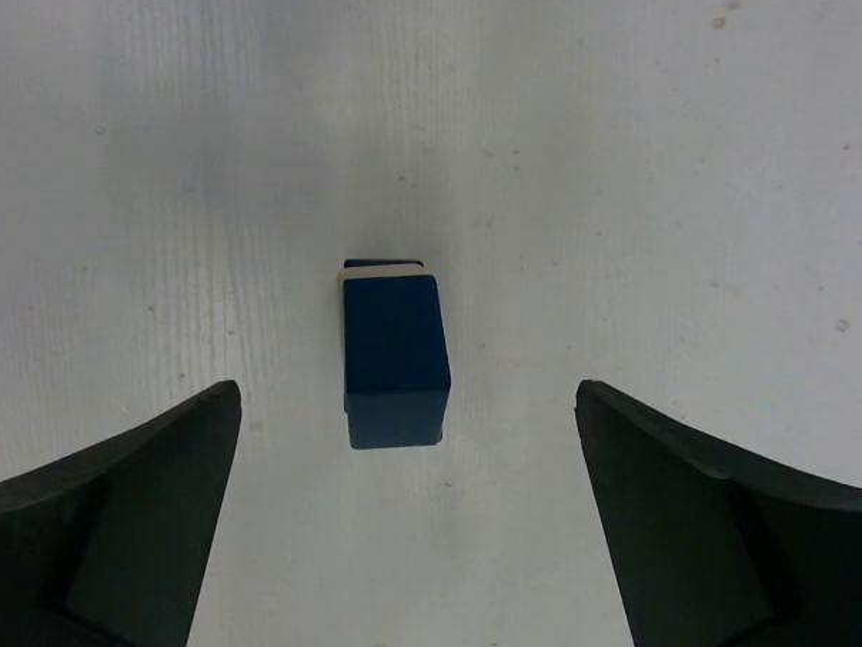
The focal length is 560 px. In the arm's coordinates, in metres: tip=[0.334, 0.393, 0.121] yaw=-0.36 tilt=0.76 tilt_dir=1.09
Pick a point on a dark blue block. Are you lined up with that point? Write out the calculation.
Dark blue block: pixel (397, 364)
Going straight down, the gripper lands at: (403, 360)
Gap right in the picture: about -0.002 m
Gap up in the picture: about -0.002 m
Picture right, in the arm's axes = (cos(yaw), sin(yaw)) = (cos(-0.36), sin(-0.36)) = (0.936, -0.352)
Picture up, in the arm's axes = (-sin(yaw), cos(yaw)) = (0.352, 0.936)
Move = gap right * picture right + gap up * picture up = -0.002 * (0.936, -0.352) + (-0.002) * (0.352, 0.936) = (-0.003, -0.001) m
Goal = tip + move = (0.334, 0.393) + (-0.003, -0.001) = (0.331, 0.392) m
Distance to move = sqrt((-0.003)^2 + (-0.001)^2) = 0.003 m
Lined up (within 0.02 m)? 0.003 < 0.02, so yes
